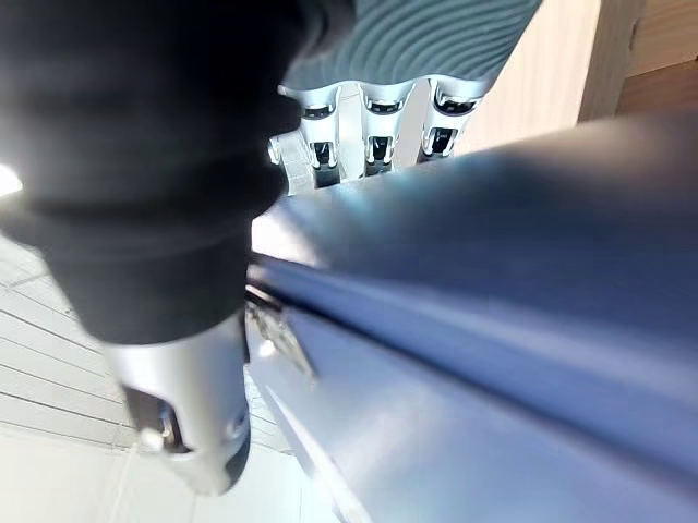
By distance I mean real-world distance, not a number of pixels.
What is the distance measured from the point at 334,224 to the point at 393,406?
0.043 meters

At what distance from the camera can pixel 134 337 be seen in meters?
0.065

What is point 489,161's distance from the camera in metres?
0.074

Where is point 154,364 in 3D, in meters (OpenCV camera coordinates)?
(-0.039, 0.019, 0.069)

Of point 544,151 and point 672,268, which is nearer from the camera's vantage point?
point 672,268

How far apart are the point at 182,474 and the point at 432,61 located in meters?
0.142

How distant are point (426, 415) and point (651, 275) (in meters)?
0.042

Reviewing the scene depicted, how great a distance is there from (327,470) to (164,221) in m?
0.123

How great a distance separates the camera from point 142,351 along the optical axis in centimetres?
6.7

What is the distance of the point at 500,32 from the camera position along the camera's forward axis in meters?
0.073

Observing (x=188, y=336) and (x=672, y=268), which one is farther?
(x=188, y=336)

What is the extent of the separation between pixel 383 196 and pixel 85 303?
0.217 ft

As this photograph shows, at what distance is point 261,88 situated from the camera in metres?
0.059

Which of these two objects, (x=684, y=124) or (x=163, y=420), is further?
(x=163, y=420)

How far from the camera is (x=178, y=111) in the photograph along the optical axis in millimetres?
50

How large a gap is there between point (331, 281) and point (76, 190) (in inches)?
1.68

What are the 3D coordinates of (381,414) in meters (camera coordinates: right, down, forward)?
(0.010, 0.033, 0.077)

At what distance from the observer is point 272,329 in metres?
0.090

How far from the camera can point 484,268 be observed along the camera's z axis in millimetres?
51

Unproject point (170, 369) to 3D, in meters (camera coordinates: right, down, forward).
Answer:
(-0.036, 0.021, 0.071)

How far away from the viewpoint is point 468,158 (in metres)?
0.080
